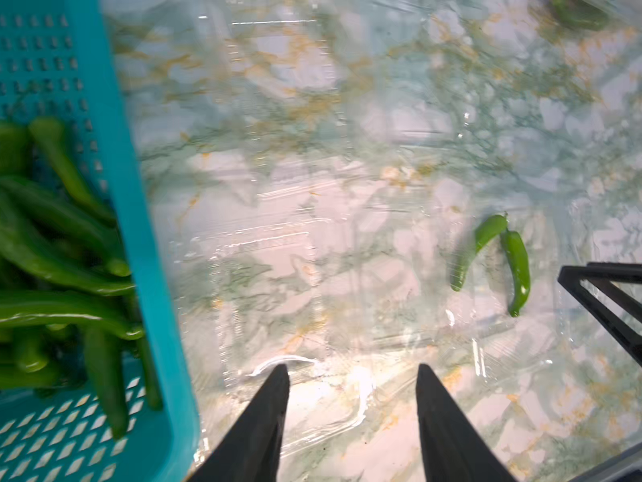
A person stands in front of the camera, facing it. Which of their hands, right or left, is nearer to the pepper at <49, 131>? Answer: right
If the gripper and the pepper at <49, 131> were listed in the camera's left-to-right order, would the pepper at <49, 131> come last? Answer: no
Turning the photo upside down by flipping it top to bottom, on which side would the teal basket at <25, 440> appear, left or right? Answer: left
